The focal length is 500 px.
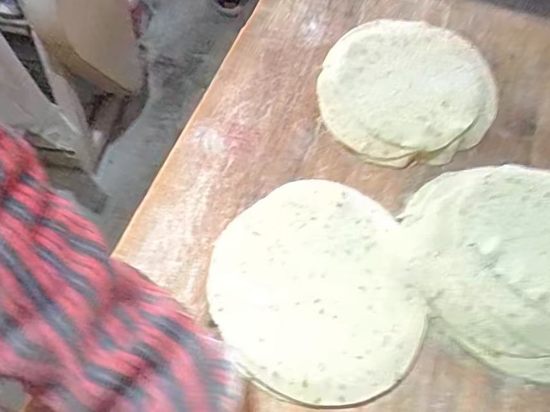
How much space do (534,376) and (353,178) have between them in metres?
0.203

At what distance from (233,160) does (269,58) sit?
13.1cm

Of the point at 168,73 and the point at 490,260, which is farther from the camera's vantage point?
the point at 168,73

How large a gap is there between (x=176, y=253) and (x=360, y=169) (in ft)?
0.573

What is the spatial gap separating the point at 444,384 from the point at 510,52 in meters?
0.354

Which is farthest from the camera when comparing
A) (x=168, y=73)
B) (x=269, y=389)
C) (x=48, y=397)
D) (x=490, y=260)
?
(x=168, y=73)

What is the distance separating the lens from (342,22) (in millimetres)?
539

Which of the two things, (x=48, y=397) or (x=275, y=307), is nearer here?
(x=48, y=397)

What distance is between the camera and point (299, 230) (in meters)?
0.400

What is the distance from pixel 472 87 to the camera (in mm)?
468

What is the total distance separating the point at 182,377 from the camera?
24.4 centimetres

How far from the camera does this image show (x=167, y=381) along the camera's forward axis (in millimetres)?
242

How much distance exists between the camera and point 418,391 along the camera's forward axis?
350 mm

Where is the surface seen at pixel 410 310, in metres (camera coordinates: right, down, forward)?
(0.099, 0.076, 0.367)

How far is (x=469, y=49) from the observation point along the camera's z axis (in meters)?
0.501

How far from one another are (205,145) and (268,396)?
0.222 m

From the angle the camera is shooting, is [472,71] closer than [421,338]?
No

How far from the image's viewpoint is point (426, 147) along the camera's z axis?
442 mm

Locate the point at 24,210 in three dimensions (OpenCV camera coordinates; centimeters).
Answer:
(-12.9, 0.2, 26.0)

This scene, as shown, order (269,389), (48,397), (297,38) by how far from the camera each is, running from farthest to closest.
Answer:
(297,38) > (269,389) > (48,397)

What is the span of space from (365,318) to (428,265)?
0.066 meters

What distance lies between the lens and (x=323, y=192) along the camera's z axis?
0.415 meters

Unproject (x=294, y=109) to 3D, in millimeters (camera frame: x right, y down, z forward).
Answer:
(19, -92, 478)
